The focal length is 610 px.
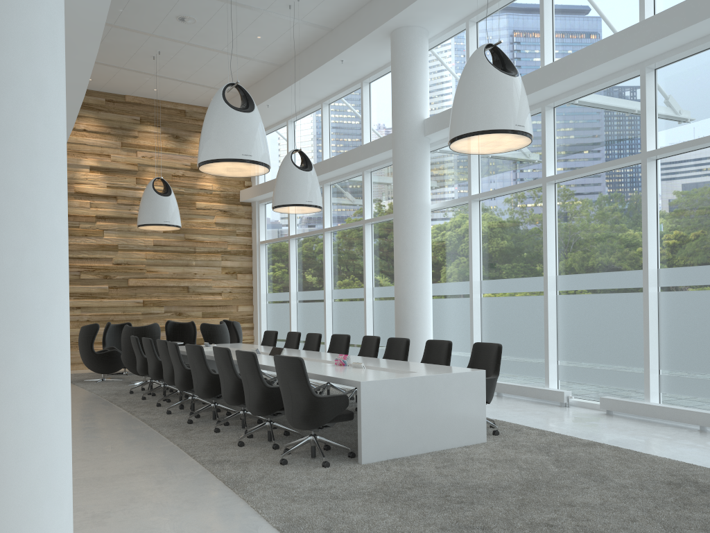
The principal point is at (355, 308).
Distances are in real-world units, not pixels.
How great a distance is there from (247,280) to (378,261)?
5303 mm

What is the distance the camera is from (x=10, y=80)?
106 inches

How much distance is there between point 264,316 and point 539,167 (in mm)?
9474

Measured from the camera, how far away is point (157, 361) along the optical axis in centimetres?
932

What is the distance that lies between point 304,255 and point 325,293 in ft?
4.98

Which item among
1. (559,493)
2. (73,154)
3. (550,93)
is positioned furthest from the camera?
(73,154)

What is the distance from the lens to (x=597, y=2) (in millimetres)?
8150

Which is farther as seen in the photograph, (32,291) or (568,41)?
(568,41)

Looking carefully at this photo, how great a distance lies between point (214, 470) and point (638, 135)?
637 centimetres

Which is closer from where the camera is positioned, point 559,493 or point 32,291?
point 32,291

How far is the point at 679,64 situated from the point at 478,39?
3.82 metres

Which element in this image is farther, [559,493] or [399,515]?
[559,493]

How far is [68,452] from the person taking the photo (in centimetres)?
298

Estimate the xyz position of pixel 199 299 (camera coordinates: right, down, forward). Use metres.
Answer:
(-4.06, -0.25, 16.05)

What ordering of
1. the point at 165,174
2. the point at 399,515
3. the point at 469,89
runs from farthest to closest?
the point at 165,174 > the point at 469,89 > the point at 399,515

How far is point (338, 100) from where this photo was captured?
546 inches

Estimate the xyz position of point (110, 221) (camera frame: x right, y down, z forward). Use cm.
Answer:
(-596, -214, 1498)

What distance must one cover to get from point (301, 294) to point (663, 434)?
1002 cm

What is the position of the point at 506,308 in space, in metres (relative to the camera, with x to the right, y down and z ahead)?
(2.39, -0.01, 9.69)

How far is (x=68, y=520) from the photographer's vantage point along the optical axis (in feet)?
9.73

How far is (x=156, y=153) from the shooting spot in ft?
50.9

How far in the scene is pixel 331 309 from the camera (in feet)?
46.5

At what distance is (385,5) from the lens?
10.3m
